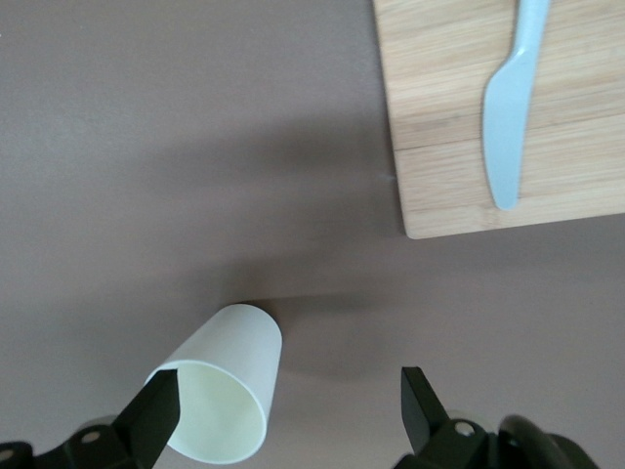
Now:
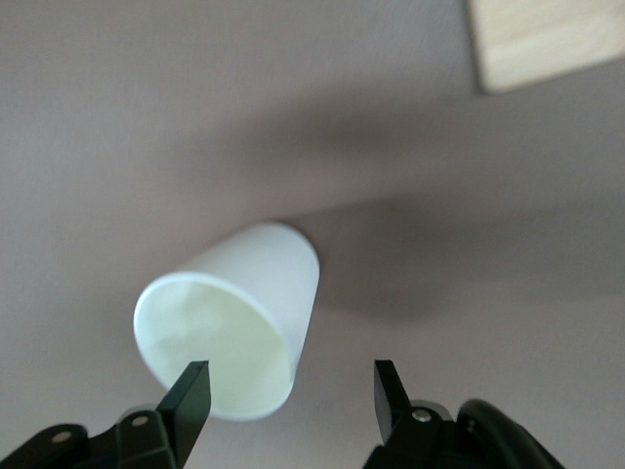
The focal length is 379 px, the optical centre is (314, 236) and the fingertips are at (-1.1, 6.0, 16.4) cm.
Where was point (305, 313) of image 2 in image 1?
[272, 376]
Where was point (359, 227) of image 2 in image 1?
[314, 311]
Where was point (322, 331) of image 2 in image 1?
[286, 389]
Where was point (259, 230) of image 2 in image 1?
[235, 311]
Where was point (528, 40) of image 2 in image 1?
[432, 212]
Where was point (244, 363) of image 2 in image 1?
[223, 417]
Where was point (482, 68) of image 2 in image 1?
[405, 223]
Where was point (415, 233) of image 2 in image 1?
[357, 318]
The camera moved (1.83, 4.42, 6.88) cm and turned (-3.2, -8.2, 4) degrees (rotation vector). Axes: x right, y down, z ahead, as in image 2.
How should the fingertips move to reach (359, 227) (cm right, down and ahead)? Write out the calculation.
Same point in image 1: (314, 311)
Lens distortion: small
With the camera's turn undone = (314, 311) rotated by (3.2, 8.2, -4) degrees = (373, 288)
Disparity in y = 288 - 227 = 61 px
Pixels from centre = 288 - 236 = 52 px
Depth = (focal length * move down - pixels from centre * move ahead) / disparity = (379 * 4.42 - 52 * 6.88) / 61 = (1675.18 - 357.76) / 61 = 1317.42 / 61 = 21.6 cm
Right of the camera = (x - centre x) * depth / focal length = (359 - 314) * 21.6 / 379 = 2.6 cm
Down from the camera = (y - centre y) * depth / focal length = (227 - 236) * 21.6 / 379 = -0.5 cm
Offset = (right, down, depth) - fingertips = (2.6, -0.5, 21.6) - (-1.1, 6.0, 16.4) = (3.7, -6.5, 5.2) cm
Between the fingers? no
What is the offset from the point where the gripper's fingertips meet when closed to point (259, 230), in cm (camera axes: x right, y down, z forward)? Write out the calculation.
Same point in image 1: (235, 311)
Lens distortion: small
With the camera's turn undone = (235, 311) rotated by (3.2, 8.2, -4) degrees = (295, 291)
Disparity in y = 291 - 230 = 61 px
Pixels from centre = 291 - 236 = 55 px
Depth = (focal length * move down - pixels from centre * move ahead) / disparity = (379 * 4.42 - 55 * 6.88) / 61 = (1675.18 - 378.4) / 61 = 1296.78 / 61 = 21.3 cm
Right of the camera = (x - centre x) * depth / focal length = (259 - 314) * 21.3 / 379 = -3.1 cm
Down from the camera = (y - centre y) * depth / focal length = (230 - 236) * 21.3 / 379 = -0.3 cm
Offset = (right, down, depth) - fingertips = (-3.1, -0.3, 21.3) - (-1.1, 6.0, 16.4) = (-2.0, -6.3, 4.9) cm
Between the fingers? no
